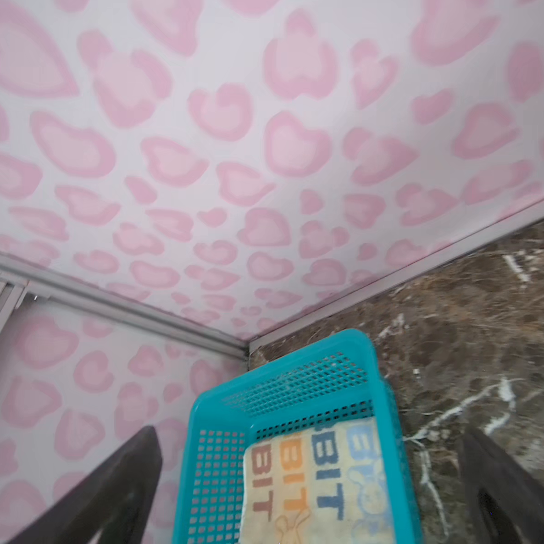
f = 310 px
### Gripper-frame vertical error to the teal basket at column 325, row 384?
Go 9.4 inches down.

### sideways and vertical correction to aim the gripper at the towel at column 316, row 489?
You'd go 0.6 inches right and 12.9 inches down.

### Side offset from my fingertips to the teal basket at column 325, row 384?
Estimate: 1.2 inches right.

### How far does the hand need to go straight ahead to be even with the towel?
Around 6.8 inches forward.

